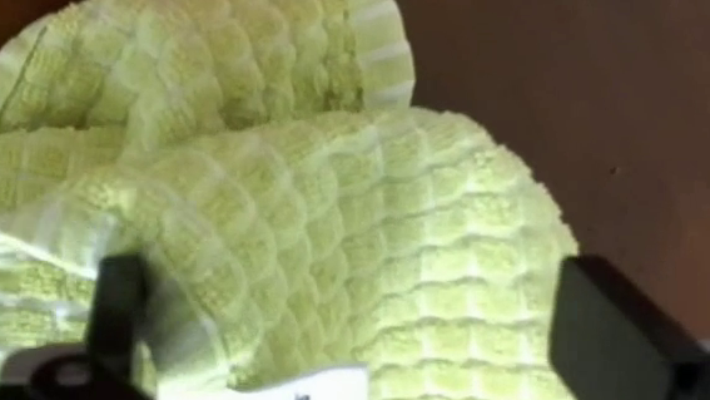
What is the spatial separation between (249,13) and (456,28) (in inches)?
2.70

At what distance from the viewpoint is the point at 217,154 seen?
0.519 feet

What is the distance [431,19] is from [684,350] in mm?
120

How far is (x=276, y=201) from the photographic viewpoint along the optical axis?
0.528 ft

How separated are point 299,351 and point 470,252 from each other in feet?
0.145

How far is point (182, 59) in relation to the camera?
0.580ft

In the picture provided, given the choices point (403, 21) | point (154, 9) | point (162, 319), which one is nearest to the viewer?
point (162, 319)

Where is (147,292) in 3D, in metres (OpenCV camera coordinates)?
(-0.034, 0.015, 0.146)

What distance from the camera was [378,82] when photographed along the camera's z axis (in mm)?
208

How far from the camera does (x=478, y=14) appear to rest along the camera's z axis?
0.241m

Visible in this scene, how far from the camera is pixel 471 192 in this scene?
18.8 centimetres

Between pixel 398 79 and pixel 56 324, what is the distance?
3.86 inches

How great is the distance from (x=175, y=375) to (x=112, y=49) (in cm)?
6.9

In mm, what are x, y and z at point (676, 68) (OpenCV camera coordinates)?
(86, -36, 272)

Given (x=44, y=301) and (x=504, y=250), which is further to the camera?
(x=504, y=250)

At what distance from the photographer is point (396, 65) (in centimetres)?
21.0

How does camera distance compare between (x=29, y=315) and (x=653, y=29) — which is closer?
(x=29, y=315)

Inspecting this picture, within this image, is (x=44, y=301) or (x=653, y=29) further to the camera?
(x=653, y=29)

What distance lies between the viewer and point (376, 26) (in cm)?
20.7

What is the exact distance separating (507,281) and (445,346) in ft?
0.060

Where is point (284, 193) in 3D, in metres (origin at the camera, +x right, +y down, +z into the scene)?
(-0.013, -0.001, 0.162)

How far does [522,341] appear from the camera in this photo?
19.3 cm

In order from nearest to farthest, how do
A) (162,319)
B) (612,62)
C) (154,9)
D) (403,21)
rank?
(162,319), (154,9), (403,21), (612,62)
